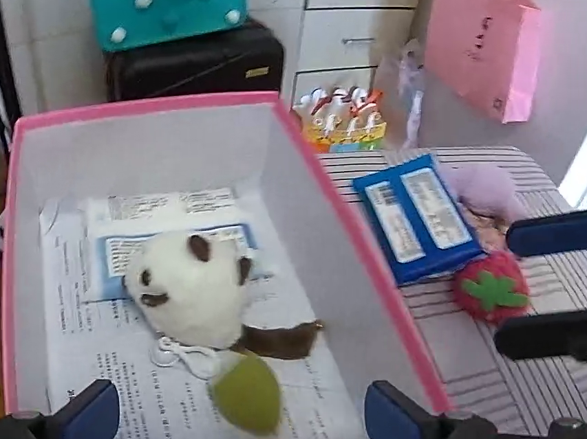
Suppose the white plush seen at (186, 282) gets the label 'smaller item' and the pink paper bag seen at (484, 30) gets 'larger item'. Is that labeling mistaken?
No
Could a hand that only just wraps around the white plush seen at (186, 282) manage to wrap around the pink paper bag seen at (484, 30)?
No
